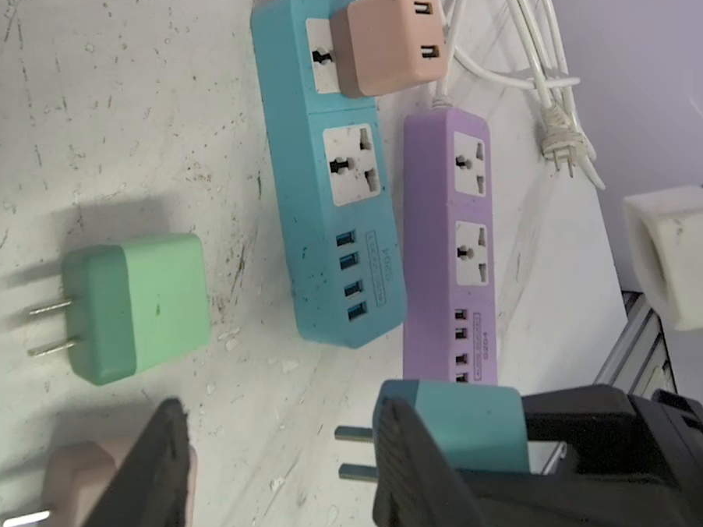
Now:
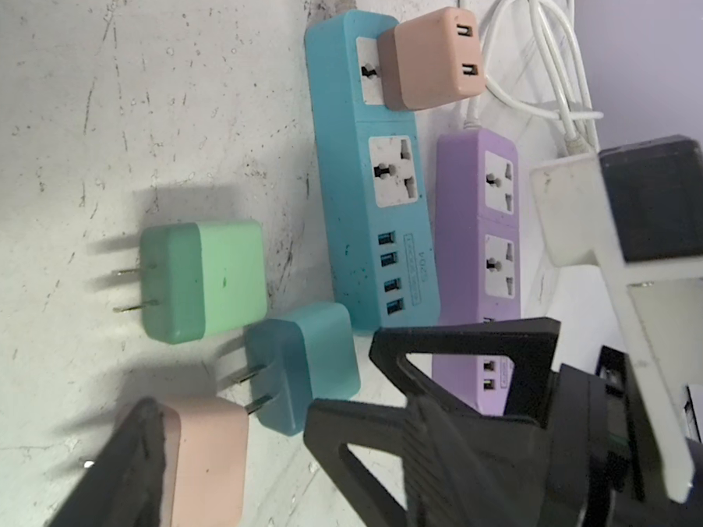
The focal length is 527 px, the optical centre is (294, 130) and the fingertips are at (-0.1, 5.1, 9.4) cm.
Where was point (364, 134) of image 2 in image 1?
[317, 127]
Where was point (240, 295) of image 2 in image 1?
[177, 321]
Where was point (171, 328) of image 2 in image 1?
[98, 367]
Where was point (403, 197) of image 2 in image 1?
[363, 192]
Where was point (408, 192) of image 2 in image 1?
[369, 186]
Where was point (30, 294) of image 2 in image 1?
out of view
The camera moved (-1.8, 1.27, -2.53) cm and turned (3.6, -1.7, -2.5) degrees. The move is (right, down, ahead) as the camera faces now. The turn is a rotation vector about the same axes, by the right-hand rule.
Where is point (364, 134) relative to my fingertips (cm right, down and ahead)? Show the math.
Same point in image 1: (317, 127)
Lens distortion: small
Without the rotation = (317, 127) rotated by (-3.6, 1.7, 2.5) degrees = (332, 162)
Disparity in x = 332 - 364 = -32 px
Pixels from centre = 332 - 294 = 38 px
Depth = (focal length · move right - pixels from centre · move ahead) / disparity = (527 · (-1.8) - 38 · (-2.53)) / (-32) = (-948.6 - (-96.14)) / (-32) = -852.46 / (-32) = 26.6 cm
Right of the camera = (x - centre x) · depth / focal length = (364 - 294) · 26.6 / 527 = 3.5 cm
Down from the camera = (y - centre y) · depth / focal length = (134 - 130) · 26.6 / 527 = 0.2 cm
From the fingertips = (right, down, depth) - fingertips = (3.5, 0.2, 26.6) - (-0.1, 5.1, 9.4) = (3.6, -4.9, 17.2) cm
Between the fingers? no
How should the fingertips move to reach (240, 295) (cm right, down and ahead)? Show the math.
Same point in image 1: (177, 321)
Lens distortion: small
Without the rotation = (177, 321) rotated by (-3.6, 1.7, 2.5) degrees = (182, 353)
Disparity in x = 182 - 240 = -58 px
Pixels from centre = 182 - 294 = -112 px
Depth = (focal length · move right - pixels from centre · move ahead) / disparity = (527 · (-1.8) - (-112) · (-2.53)) / (-58) = (-948.6 - 283.36) / (-58) = -1231.96 / (-58) = 21.2 cm
Right of the camera ≈ -2.2 cm
Down from the camera ≈ 6.2 cm
From the fingertips = (right, down, depth) - fingertips = (-2.2, 6.2, 21.2) - (-0.1, 5.1, 9.4) = (-2.1, 1.1, 11.8) cm
Between the fingers? no
